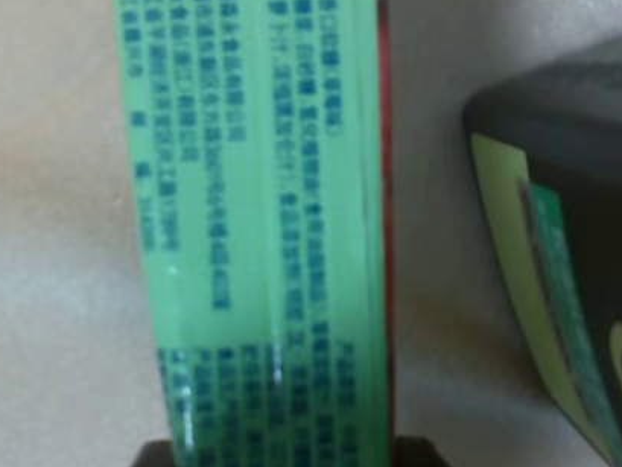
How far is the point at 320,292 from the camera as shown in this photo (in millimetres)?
96

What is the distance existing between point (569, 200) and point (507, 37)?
0.057m

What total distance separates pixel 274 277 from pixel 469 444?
101 mm

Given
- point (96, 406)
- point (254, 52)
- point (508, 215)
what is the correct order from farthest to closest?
1. point (96, 406)
2. point (508, 215)
3. point (254, 52)

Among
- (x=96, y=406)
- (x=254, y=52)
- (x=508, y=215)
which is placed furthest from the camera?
(x=96, y=406)

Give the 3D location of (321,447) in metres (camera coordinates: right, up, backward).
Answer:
(0.001, -0.023, -0.097)

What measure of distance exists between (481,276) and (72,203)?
77mm

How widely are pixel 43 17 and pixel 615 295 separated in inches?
4.13

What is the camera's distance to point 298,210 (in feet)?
0.312

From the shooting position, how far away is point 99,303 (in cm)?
17.1

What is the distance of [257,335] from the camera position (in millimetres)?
96

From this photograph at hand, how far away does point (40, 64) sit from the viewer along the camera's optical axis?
0.530 feet

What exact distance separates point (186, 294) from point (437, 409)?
97 mm

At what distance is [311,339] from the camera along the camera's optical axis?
0.316ft

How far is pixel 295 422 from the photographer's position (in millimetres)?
97

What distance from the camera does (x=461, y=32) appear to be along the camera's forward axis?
16.7 cm

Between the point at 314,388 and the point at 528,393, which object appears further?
the point at 528,393

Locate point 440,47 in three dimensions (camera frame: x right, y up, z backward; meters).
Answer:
(0.023, 0.033, -0.167)

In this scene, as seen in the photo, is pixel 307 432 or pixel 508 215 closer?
pixel 307 432

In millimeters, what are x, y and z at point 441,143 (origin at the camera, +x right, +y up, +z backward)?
(24, 16, -171)

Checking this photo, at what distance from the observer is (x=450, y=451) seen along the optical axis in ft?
0.600

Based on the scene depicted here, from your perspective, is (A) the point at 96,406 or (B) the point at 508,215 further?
(A) the point at 96,406

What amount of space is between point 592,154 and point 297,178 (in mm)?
37
